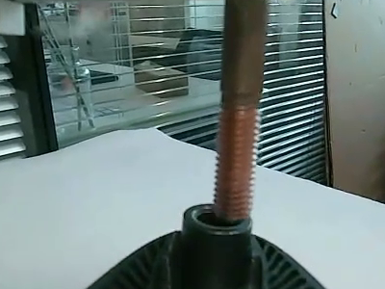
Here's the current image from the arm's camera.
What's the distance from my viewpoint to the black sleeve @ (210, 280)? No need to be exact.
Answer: Estimated at 0.12 meters.
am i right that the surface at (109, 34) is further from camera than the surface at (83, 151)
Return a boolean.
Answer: true
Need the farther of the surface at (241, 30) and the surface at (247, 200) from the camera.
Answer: I'd go with the surface at (247, 200).
